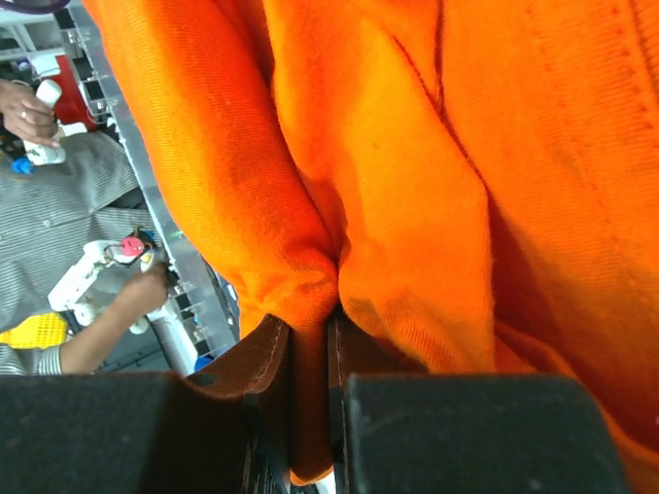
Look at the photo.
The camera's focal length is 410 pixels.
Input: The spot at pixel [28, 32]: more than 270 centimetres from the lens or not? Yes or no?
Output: No.
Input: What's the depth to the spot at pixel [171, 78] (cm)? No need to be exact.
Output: 9 centimetres.
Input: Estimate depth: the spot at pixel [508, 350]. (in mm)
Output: 86 millimetres.
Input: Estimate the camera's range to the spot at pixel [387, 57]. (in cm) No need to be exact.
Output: 8 centimetres.
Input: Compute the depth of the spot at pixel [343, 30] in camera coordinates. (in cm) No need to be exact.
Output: 8 centimetres.
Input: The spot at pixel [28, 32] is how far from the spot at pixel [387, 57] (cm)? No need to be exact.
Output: 247 centimetres.
